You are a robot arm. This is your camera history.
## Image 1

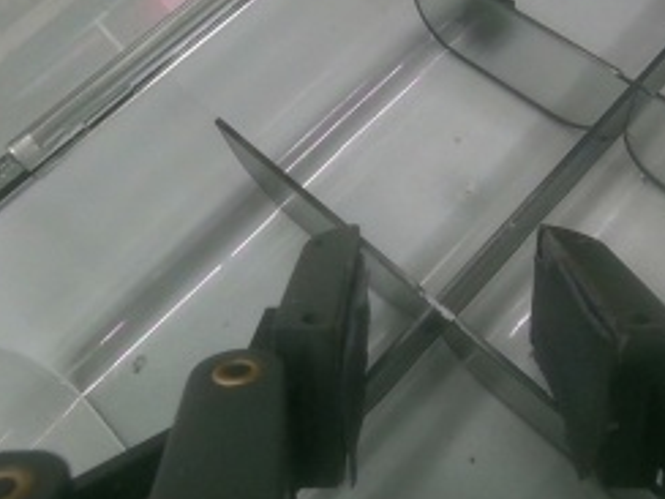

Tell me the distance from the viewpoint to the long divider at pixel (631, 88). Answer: 11 cm
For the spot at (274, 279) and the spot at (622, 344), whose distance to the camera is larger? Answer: the spot at (274, 279)
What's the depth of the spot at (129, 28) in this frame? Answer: 17 cm
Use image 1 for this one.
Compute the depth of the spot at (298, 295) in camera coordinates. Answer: 8 cm
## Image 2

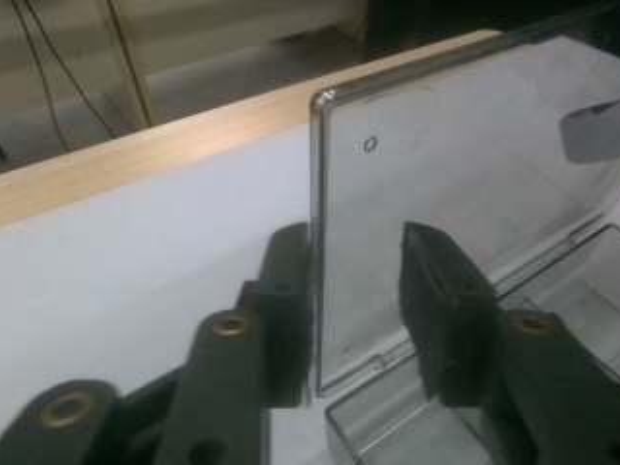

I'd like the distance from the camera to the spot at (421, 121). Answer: 9 cm
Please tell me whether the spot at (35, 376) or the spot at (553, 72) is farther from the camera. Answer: the spot at (35, 376)
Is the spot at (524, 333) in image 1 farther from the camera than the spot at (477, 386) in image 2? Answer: yes
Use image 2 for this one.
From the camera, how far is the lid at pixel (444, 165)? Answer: 10 cm
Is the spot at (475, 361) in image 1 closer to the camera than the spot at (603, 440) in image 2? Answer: no
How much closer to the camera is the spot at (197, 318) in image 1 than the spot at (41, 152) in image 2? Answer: 132 cm
